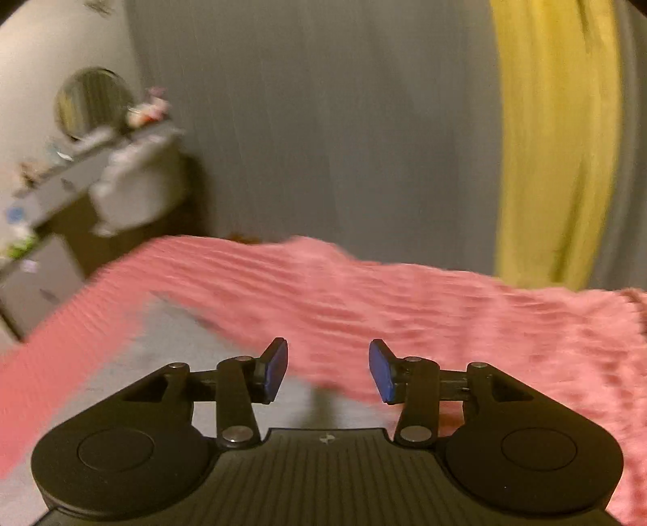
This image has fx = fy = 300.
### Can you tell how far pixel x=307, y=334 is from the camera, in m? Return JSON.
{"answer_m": 0.278}

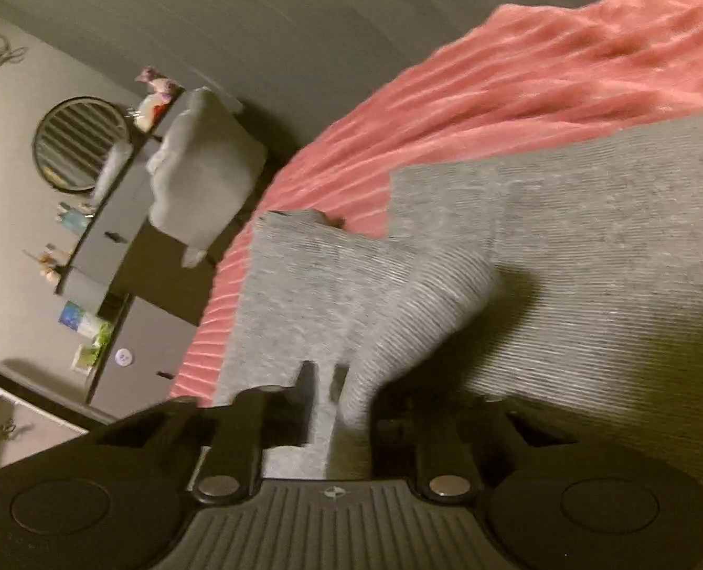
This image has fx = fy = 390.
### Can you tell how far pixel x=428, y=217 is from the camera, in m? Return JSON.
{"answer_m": 0.184}

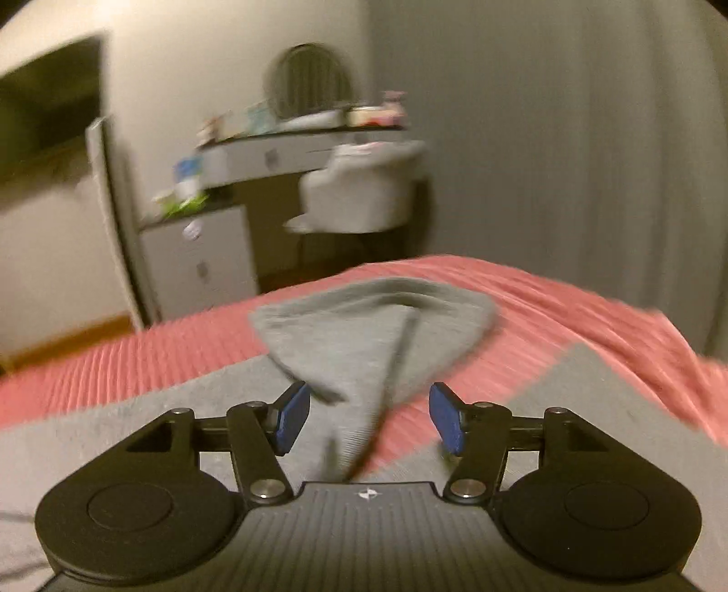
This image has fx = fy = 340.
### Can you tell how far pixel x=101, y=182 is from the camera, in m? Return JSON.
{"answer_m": 0.926}

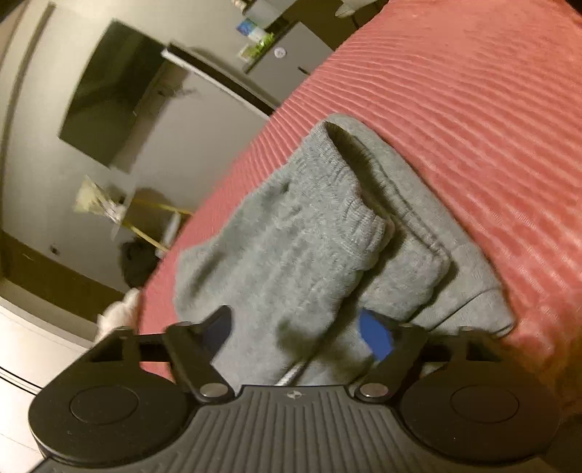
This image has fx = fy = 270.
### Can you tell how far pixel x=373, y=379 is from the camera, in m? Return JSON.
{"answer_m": 0.062}

